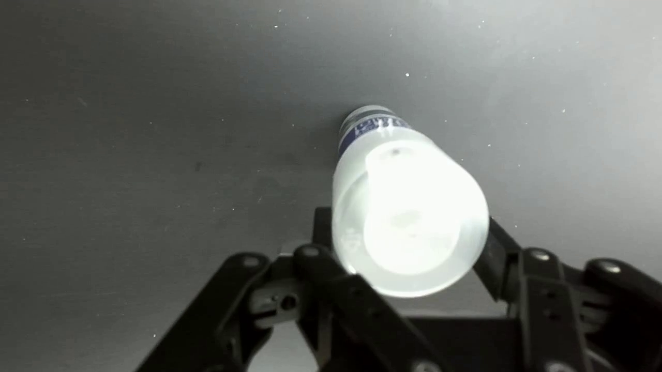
Operator: How far is the surface at (426, 179) from where the picture was taken (cm)?
Robot: 13.0 cm
Operator: Estimate the distance between the camera and the surface at (611, 356). Use cm.
Robot: 11.2 cm
Operator: In this photo, does the surface at (367, 24) lie less than 60 cm from the point the shot was taken from?
Robot: Yes
Operator: Compare the surface at (140, 326) with the surface at (169, 52): which one is closer to the camera?
Robot: The surface at (169, 52)
Operator: What's the depth of the surface at (165, 218) in this frame (cm)?
Robot: 38.7 cm
Operator: Between the surface at (140, 326) and the surface at (169, 52), what's the distance (cm)?
Robot: 30.1 cm
Operator: what is distance of the surface at (65, 57) to the camera
Use cm.
Robot: 34.0 cm
